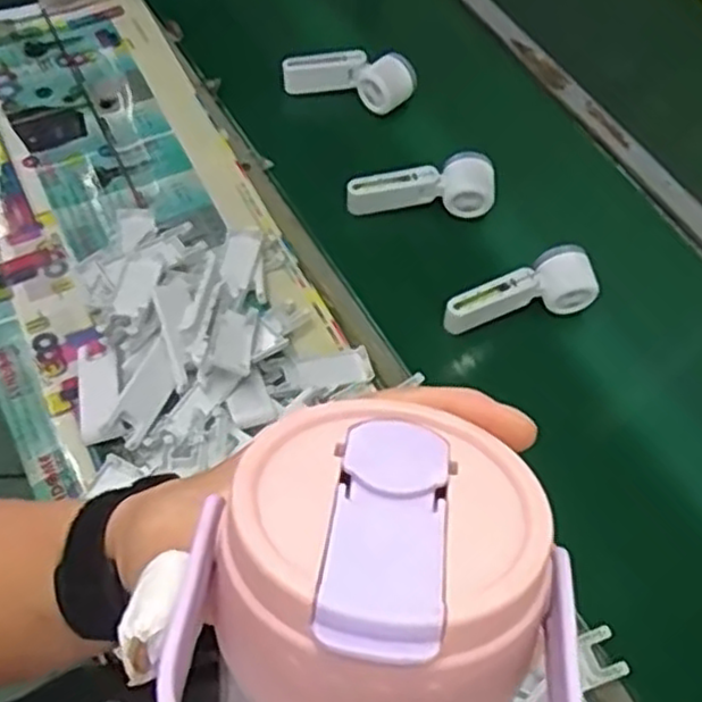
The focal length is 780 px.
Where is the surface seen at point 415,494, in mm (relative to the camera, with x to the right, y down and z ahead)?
(16, 35, 193)

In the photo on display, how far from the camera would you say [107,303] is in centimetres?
75.9

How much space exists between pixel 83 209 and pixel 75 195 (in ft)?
0.070

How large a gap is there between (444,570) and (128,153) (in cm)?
84.3

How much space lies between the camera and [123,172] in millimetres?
900

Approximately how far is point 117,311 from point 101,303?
4.4 centimetres

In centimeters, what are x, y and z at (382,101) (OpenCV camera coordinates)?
(3.8, -30.6, 96.1)

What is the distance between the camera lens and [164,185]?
2.939 feet

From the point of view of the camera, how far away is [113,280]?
0.777 meters

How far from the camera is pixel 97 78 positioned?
97.7cm

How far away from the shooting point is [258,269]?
0.813m

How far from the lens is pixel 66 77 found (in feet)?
3.206

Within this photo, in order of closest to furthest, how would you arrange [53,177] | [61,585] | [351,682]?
[351,682], [61,585], [53,177]

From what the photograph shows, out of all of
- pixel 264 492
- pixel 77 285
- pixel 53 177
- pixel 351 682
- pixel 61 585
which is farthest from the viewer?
pixel 53 177

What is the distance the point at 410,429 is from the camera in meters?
0.212

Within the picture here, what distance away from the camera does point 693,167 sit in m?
0.996

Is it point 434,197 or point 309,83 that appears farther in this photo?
point 309,83

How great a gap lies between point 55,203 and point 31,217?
30 millimetres

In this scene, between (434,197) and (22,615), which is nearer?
(22,615)

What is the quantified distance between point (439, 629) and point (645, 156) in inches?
37.64

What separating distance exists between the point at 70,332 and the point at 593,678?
564 mm

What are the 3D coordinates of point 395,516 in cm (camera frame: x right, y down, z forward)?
(1.1, 3.9, 18.6)

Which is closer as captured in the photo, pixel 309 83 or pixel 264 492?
pixel 264 492
